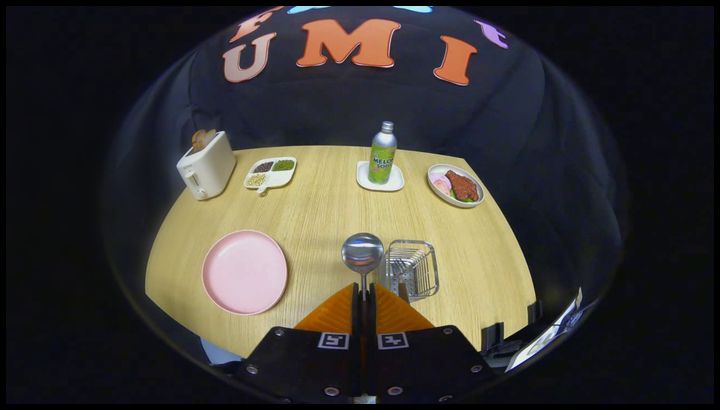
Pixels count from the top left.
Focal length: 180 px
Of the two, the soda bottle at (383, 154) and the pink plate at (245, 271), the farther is the soda bottle.
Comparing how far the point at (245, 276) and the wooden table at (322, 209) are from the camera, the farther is the wooden table at (322, 209).
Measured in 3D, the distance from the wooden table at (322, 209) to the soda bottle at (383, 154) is 0.212 m.
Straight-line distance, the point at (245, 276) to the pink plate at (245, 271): 0.012 m.
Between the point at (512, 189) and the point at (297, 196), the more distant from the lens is the point at (512, 189).
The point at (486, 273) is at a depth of 0.316 m.
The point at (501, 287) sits 0.285 m from the camera.
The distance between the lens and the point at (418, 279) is 0.306 m.
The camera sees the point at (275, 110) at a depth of 0.573 m.
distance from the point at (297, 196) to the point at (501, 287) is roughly 0.562 m
